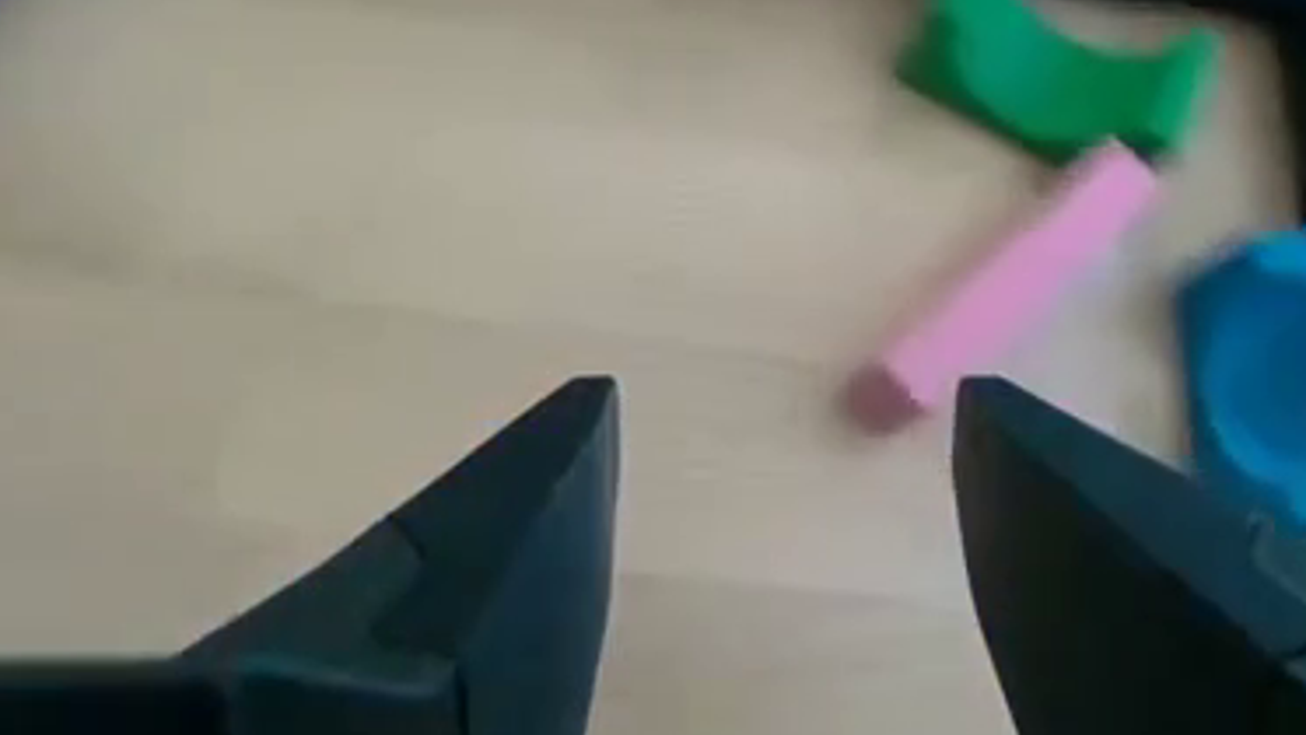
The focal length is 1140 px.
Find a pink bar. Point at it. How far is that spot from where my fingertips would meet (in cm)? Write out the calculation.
Where the fingertips would meet: pixel (793, 435), depth ≈ 10.9 cm
Pink bar: pixel (1006, 274), depth ≈ 23.4 cm
Ahead = object depth - fingertip depth = 23.4 - 10.9 = 12.5 cm
Right of the fingertips ≈ 5.6 cm
Down from the fingertips ≈ -1.2 cm
Straight-line distance = sqrt(ahead^2 + right^2 + down^2) = sqrt(12.5^2 + 5.6^2 + (-1.2)^2) = 13.7 cm
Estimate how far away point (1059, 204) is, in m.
0.241
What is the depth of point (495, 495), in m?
0.077
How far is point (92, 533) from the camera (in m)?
0.218
